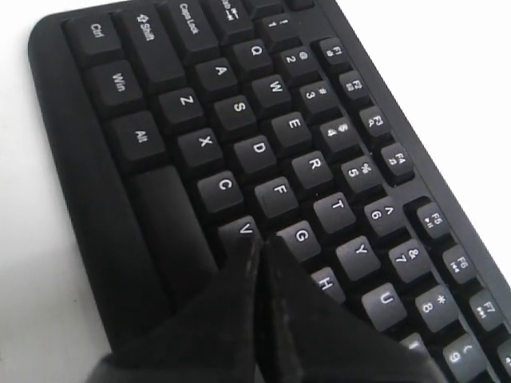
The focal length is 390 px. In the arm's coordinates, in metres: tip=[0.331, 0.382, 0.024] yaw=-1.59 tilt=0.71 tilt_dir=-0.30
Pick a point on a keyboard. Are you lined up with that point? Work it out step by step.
Keyboard: pixel (213, 123)
Going straight down, the gripper lands at: (247, 287)
Error right in the picture ~ -0.013 m
Error up in the picture ~ 0.063 m
Picture right, in the arm's axes = (cos(yaw), sin(yaw)) = (cos(-1.59), sin(-1.59)) = (-0.019, -1.000)
Picture up, in the arm's axes = (-sin(yaw), cos(yaw)) = (1.000, -0.019)
Move = error right * picture right + error up * picture up = -0.013 * (-0.019, -1.000) + 0.063 * (1.000, -0.019) = (0.063, 0.012) m
New position = tip + move = (0.331, 0.382) + (0.063, 0.012) = (0.394, 0.394) m
Length of the move = sqrt(0.063**2 + 0.012**2) = 0.064 m
Lined up (within 0.02 m)? 0.064 >= 0.02, so no
